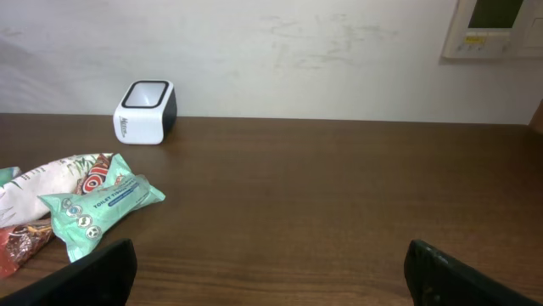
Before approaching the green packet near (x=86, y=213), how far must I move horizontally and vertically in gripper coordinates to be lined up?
Left by 19.7 cm, down by 11.0 cm.
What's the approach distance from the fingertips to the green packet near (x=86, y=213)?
Approximately 16.5 cm.
